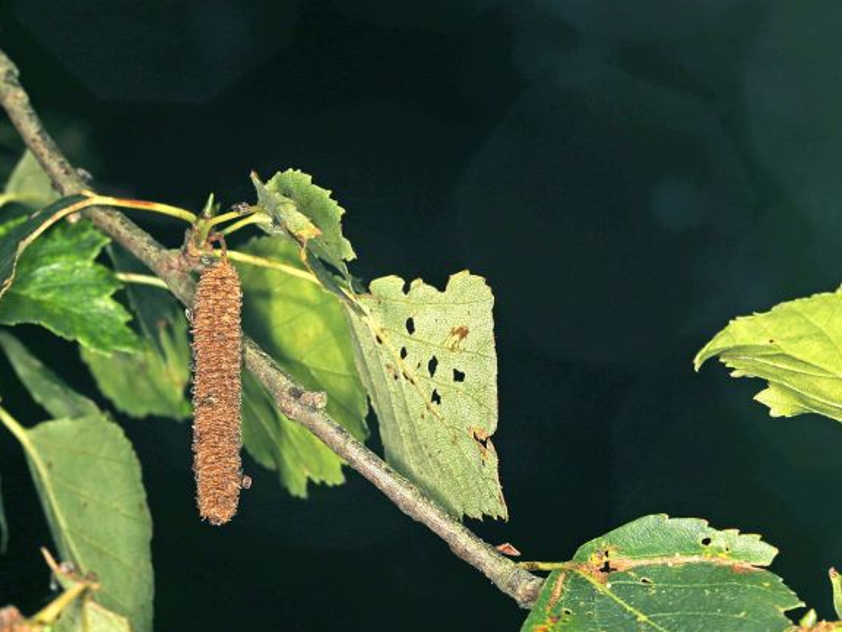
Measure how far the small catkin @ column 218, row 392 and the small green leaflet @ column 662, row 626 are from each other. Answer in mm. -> 62 mm.
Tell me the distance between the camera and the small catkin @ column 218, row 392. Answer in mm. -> 259 mm.
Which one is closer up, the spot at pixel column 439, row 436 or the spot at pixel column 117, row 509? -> The spot at pixel column 439, row 436.
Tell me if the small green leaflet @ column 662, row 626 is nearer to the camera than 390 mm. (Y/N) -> Y.
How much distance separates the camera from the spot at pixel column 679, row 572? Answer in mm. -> 259 mm.
